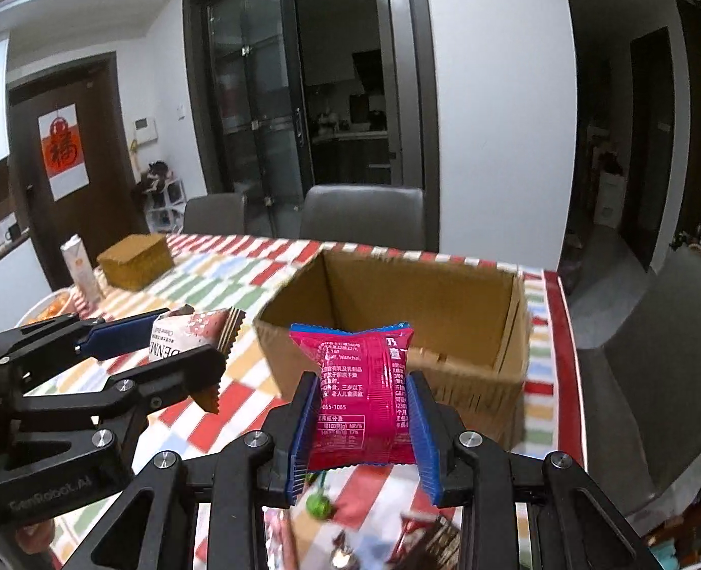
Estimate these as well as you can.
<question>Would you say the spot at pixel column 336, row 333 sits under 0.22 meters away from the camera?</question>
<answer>Yes</answer>
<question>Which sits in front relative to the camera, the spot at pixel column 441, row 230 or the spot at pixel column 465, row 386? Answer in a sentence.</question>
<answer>I'd say the spot at pixel column 465, row 386.</answer>
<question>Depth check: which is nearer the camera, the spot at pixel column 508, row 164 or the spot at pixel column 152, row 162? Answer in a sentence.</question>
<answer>The nearer one is the spot at pixel column 508, row 164.</answer>
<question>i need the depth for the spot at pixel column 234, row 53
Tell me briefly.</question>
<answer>1.44 meters or so.</answer>
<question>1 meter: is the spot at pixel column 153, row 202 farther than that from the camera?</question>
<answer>Yes</answer>
